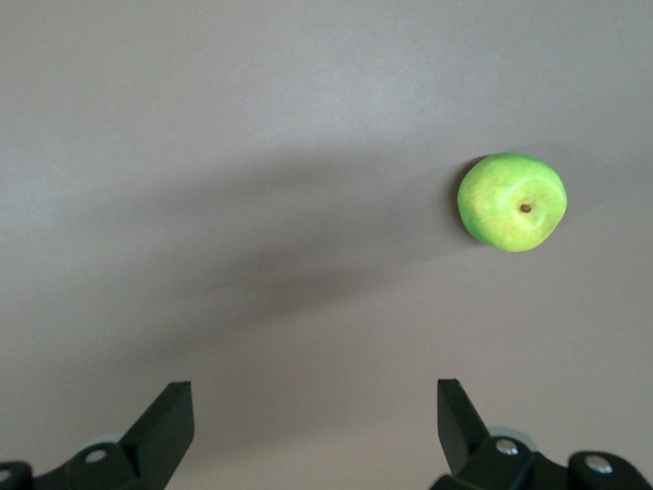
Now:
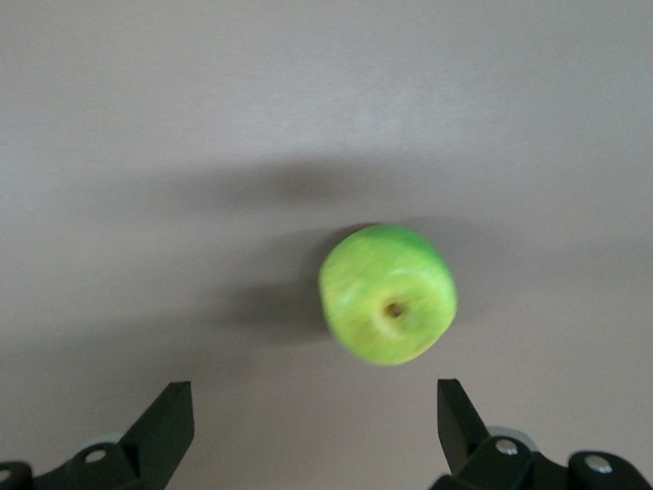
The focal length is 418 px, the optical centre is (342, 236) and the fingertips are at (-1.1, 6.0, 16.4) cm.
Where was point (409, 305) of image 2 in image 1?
[536, 202]
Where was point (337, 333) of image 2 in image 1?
[488, 229]
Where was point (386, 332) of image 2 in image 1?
[523, 224]
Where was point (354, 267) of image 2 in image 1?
[495, 180]
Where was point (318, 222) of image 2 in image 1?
[441, 162]
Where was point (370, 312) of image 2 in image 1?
[510, 210]
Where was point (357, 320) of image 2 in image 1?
[503, 217]
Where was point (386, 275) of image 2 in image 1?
[520, 182]
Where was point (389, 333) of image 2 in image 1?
[525, 224]
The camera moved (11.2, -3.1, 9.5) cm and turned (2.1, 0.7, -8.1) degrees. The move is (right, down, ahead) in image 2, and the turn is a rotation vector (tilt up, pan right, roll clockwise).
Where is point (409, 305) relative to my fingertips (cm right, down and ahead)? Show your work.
In image 1: (536, 202)
Lens distortion: small
With the camera's turn undone = (536, 202) rotated by (-2.1, -0.7, 8.1) degrees = (531, 245)
Parallax in x = 531 − 409 = 122 px
Pixels from centre = 531 − 342 = 189 px
Depth = (focal length × move right − pixels from centre × move ahead) ÷ parallax = (418 × 11.2 − 189 × 9.5) ÷ 122 = (4681.6 − 1795.5) ÷ 122 = 2886.1 ÷ 122 = 23.7 cm
Right of the camera = (x − centre x) × depth ÷ focal length = (409 − 342) × 23.7 ÷ 418 = 3.8 cm
Down from the camera = (y − centre y) × depth ÷ focal length = (305 − 236) × 23.7 ÷ 418 = 3.9 cm
Offset = (right, down, depth) − fingertips = (3.8, 3.9, 23.7) − (-1.1, 6.0, 16.4) = (4.9, -2.1, 7.3) cm
Between the fingers? no
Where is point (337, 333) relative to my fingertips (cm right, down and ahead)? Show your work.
In image 1: (488, 229)
Lens distortion: small
With the camera's turn undone = (488, 229) rotated by (-2.1, -0.7, 8.1) degrees = (481, 264)
Parallax in x = 481 − 337 = 144 px
Pixels from centre = 481 − 342 = 139 px
Depth = (focal length × move right − pixels from centre × move ahead) ÷ parallax = (418 × 11.2 − 139 × 9.5) ÷ 144 = (4681.6 − 1320.5) ÷ 144 = 3361.1 ÷ 144 = 23.3 cm
Right of the camera = (x − centre x) × depth ÷ focal length = (337 − 342) × 23.3 ÷ 418 = -0.3 cm
Down from the camera = (y − centre y) × depth ÷ focal length = (333 − 236) × 23.3 ÷ 418 = 5.4 cm
Offset = (right, down, depth) − fingertips = (-0.3, 5.4, 23.3) − (-1.1, 6.0, 16.4) = (0.8, -0.6, 6.9) cm
Between the fingers? no
